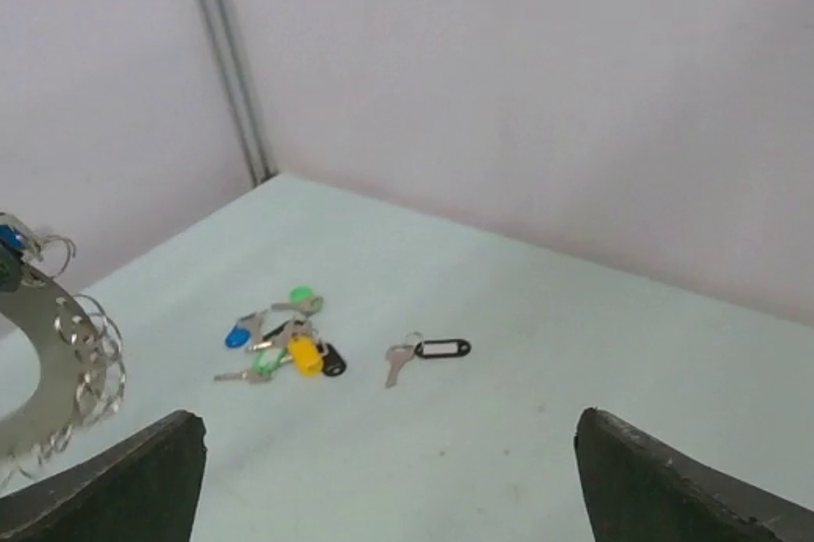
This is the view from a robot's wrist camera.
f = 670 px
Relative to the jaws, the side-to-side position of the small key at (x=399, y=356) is 0.5 centimeters to the right.
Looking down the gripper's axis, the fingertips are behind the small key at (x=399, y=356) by 28.5 centimeters.
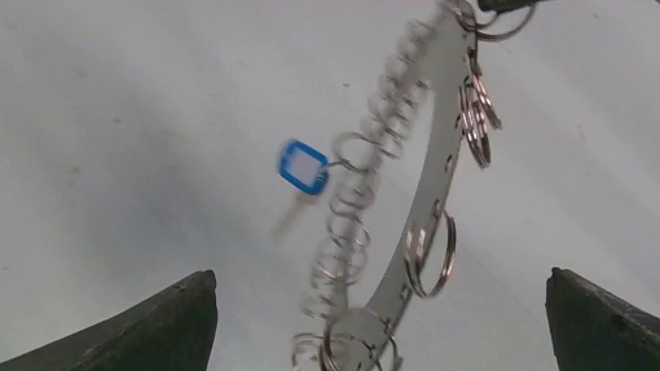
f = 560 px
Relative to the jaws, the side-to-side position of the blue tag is 5.9 centimeters to the left.
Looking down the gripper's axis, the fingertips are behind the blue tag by 20.0 centimeters.
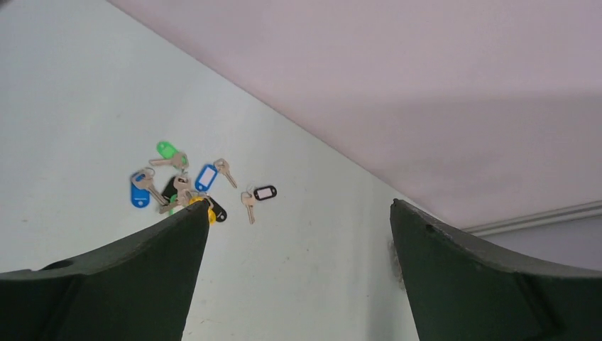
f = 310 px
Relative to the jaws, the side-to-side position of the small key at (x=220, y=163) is 13.1 centimeters to the left.
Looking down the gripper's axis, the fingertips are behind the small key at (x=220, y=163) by 24.6 centimeters.
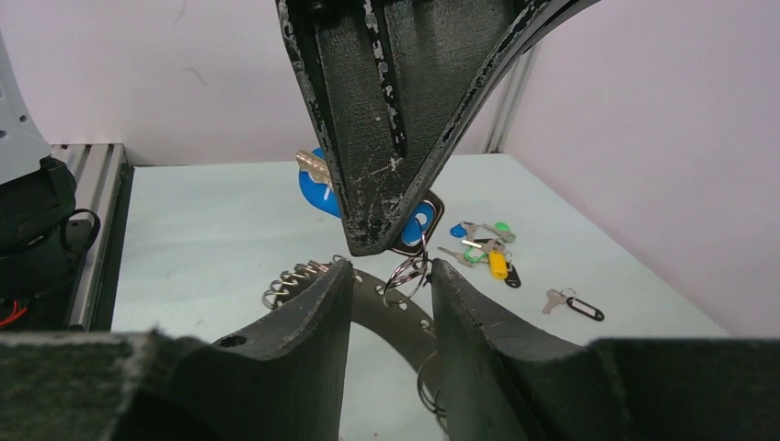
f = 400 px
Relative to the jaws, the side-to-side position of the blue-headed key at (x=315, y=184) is 2.6 centimeters to the left.
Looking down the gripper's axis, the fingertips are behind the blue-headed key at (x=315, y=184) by 1.3 centimeters.
